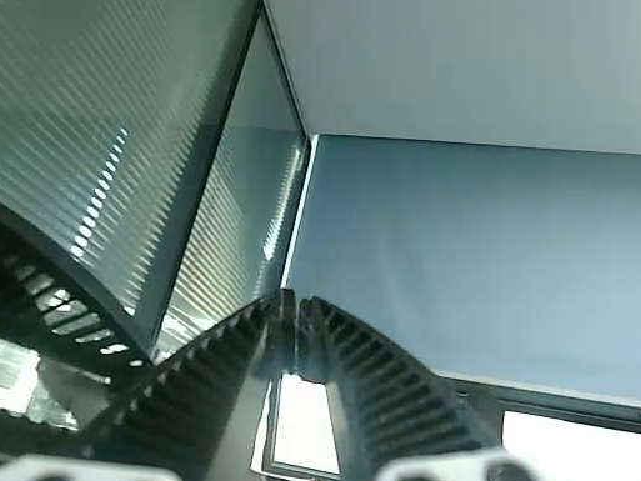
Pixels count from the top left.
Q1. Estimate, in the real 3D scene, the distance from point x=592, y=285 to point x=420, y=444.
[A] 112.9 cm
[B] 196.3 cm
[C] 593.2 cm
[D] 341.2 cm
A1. [A] 112.9 cm

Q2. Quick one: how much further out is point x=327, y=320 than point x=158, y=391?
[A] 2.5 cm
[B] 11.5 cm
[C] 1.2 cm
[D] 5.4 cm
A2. [A] 2.5 cm

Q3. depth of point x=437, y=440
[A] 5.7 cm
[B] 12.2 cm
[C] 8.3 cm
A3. [C] 8.3 cm

